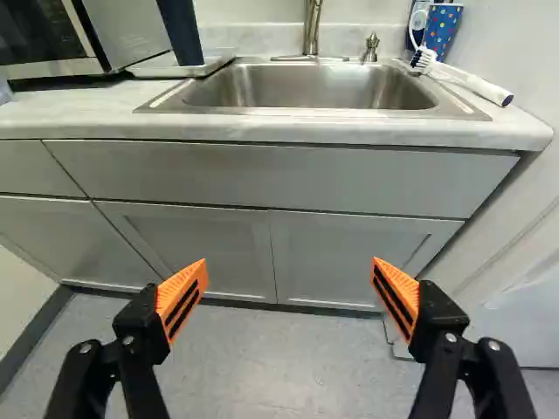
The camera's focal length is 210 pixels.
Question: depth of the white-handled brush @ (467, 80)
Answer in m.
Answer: 0.449m

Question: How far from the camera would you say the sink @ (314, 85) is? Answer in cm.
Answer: 71.3cm

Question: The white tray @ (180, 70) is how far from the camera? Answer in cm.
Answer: 53.2cm

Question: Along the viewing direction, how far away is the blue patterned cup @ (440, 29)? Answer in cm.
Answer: 56.9cm

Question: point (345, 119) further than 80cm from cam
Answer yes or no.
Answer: no

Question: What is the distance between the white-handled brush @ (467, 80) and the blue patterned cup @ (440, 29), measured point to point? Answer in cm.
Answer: 26.2cm

